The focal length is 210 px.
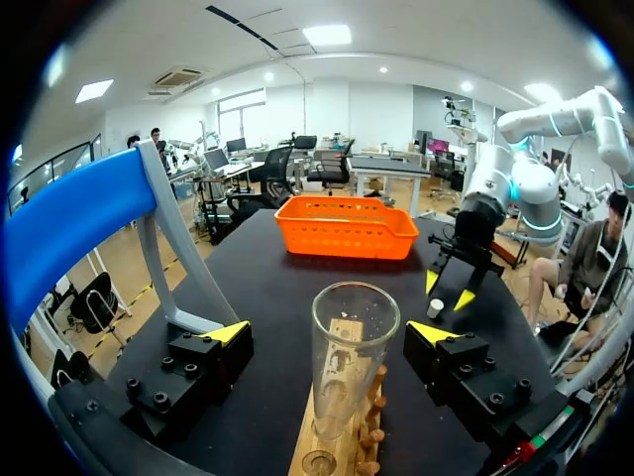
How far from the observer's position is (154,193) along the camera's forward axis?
0.144 metres

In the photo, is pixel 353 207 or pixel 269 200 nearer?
pixel 353 207

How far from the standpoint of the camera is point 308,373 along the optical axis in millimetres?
223

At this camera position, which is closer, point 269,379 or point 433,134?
point 269,379

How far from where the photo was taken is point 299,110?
14.433 ft

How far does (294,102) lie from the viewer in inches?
169.13

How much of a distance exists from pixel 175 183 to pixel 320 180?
12.410 feet

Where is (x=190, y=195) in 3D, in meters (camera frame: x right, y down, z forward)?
(-3.171, -1.212, 4.047)

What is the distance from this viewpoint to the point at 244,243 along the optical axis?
500 millimetres

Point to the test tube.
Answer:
(352,357)

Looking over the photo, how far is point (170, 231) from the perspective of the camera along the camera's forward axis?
164mm

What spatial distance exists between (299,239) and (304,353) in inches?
9.42

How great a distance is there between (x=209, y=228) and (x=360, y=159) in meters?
1.799

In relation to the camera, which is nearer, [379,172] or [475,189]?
[475,189]

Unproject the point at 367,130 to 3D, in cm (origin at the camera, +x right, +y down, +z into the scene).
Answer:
(96.2, -282.6, 443.8)

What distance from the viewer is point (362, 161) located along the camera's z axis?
6.190 ft

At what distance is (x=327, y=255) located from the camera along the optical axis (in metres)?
0.448

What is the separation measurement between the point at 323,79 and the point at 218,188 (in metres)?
3.810
